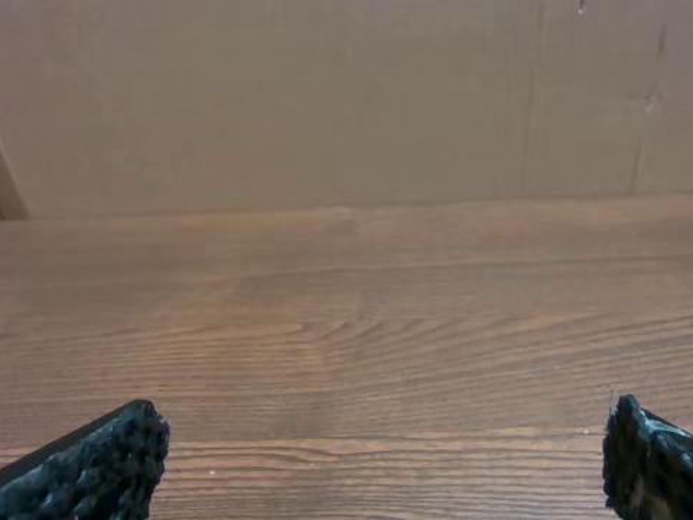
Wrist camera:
Need depth of pixel [179, 83] from the camera.
A. 218.5 centimetres
B. 112.7 centimetres
C. 58.1 centimetres
D. 423.5 centimetres
=> C
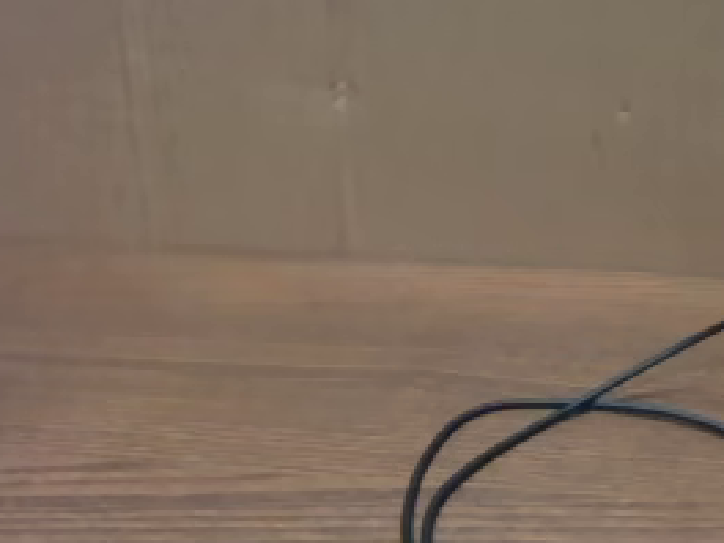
Need depth of pixel [91, 495] from the camera.
A. 23.4 centimetres
B. 12.8 centimetres
C. 77.8 centimetres
D. 42.7 centimetres
=> D
